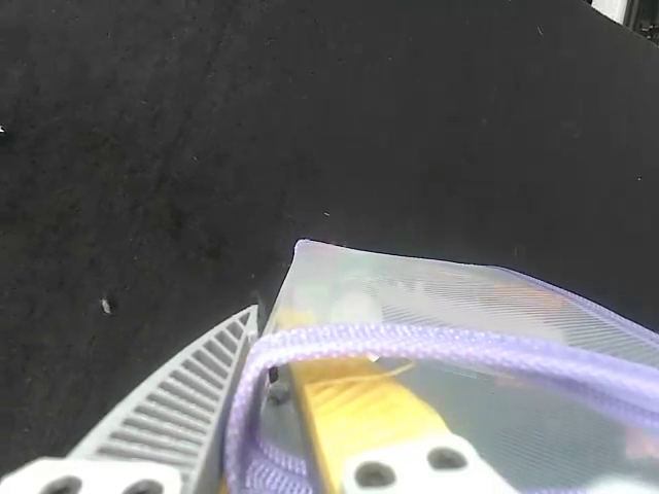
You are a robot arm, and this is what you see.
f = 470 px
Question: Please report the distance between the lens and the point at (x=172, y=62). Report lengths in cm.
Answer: About 27.3 cm from the camera.

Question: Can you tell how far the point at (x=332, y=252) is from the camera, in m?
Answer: Its depth is about 0.281 m.

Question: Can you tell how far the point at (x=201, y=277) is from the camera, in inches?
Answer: Close to 10.7 in.

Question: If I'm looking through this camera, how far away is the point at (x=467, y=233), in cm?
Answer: Somewhere near 30.2 cm.

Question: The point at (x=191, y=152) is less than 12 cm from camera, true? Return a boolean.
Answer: false

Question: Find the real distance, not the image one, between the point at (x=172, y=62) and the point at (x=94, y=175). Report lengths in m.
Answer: The distance is about 0.079 m.

